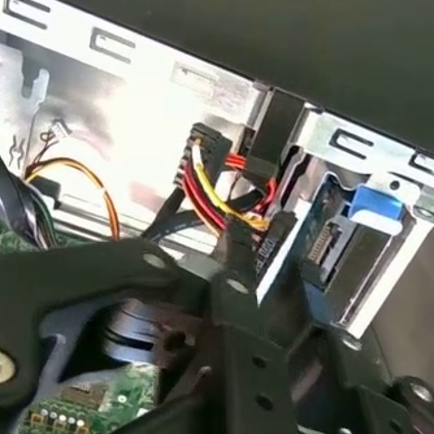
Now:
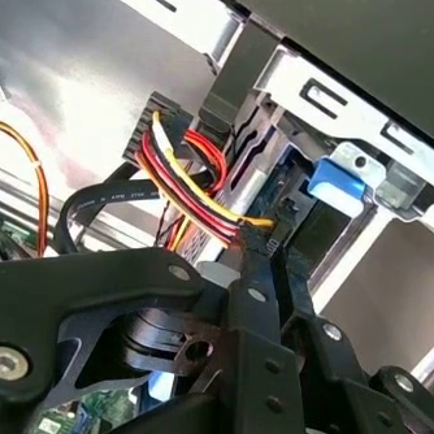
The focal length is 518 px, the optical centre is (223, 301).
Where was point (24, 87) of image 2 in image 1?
[81, 121]
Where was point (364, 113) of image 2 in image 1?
[391, 150]
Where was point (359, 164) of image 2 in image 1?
[393, 187]
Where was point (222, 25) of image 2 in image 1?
[253, 97]
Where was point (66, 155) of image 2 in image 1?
[128, 177]
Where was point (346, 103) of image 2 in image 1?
[372, 144]
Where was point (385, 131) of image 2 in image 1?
[413, 162]
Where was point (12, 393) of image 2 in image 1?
on the gripper
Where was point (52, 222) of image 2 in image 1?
[124, 238]
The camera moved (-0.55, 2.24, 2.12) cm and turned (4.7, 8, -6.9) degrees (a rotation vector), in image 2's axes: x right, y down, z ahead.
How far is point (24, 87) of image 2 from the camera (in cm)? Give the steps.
Match in image 1: (81, 121)
Lens distortion: small
Without the rotation = (81, 121) rotated by (-4.7, -8, 6.9) degrees = (26, 140)
Parallax in y = 140 − 87 = 53 px
Pixels from centre = 140 − 301 = -161 px
Depth = (focal length × move down − pixels from centre × move ahead) / parallax = (518 × 2.24 − (-161) × 2.12) / 53 = (1160.32 − (-341.32)) / 53 = 1501.64 / 53 = 28.3 cm
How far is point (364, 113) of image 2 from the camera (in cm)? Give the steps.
Match in image 1: (391, 150)
Lens distortion: small
Without the rotation = (391, 150) rotated by (-4.7, -8, 6.9) degrees = (325, 215)
Parallax in y = 215 − 113 = 102 px
Pixels from centre = 215 − 301 = -86 px
Depth = (focal length × move down − pixels from centre × move ahead) / parallax = (518 × 2.24 − (-86) × 2.12) / 102 = (1160.32 − (-182.32)) / 102 = 1342.64 / 102 = 13.2 cm
